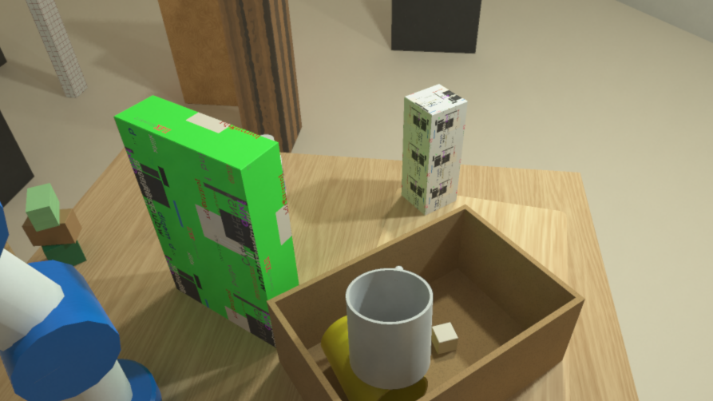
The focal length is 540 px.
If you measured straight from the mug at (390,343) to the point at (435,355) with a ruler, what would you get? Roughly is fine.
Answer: 8 inches
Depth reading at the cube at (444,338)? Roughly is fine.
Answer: 27 inches
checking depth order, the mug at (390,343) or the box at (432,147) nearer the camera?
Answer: the mug
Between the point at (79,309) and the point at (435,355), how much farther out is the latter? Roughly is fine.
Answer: 8 inches
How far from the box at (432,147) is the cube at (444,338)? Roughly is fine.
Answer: 11 inches
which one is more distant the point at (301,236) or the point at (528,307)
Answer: the point at (301,236)
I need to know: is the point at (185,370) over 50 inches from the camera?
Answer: nope
